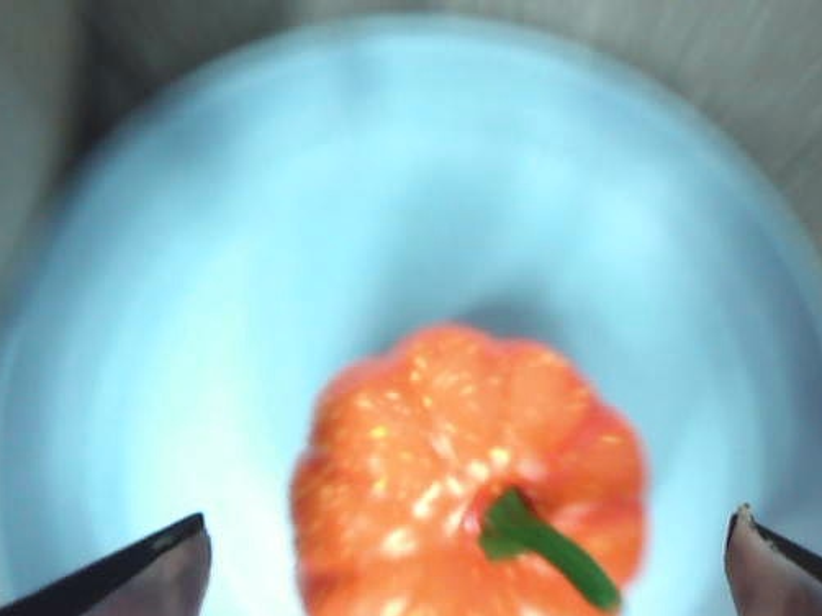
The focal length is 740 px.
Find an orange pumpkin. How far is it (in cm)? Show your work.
Location: (449, 610)
Edges: (293, 480), (639, 554)
Span in pixels = sqrt((639 - 293)**2 + (554 - 480)**2) = 354 px
True span ~ 6.9 cm
Distance = focal length * true span / span in pixels = 740 * 6.9 / 354 = 14.4 cm
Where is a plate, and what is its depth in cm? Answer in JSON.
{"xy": [354, 184], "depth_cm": 18.8}
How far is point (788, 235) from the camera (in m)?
0.17
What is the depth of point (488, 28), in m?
0.19
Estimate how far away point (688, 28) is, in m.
0.20
